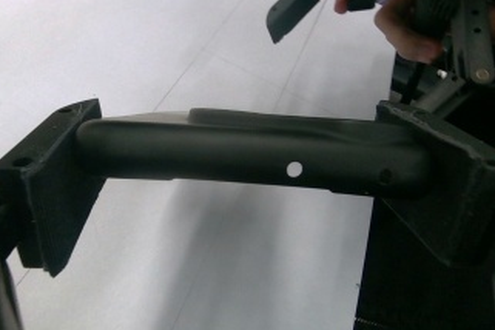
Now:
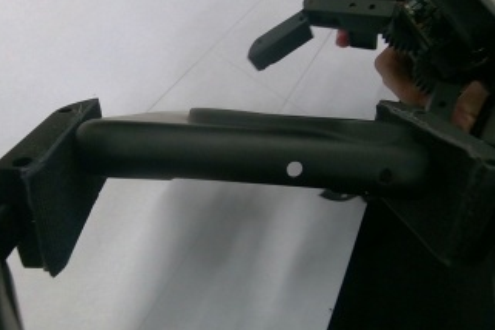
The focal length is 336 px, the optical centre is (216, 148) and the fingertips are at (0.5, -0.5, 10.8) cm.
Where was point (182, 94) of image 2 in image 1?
[182, 94]
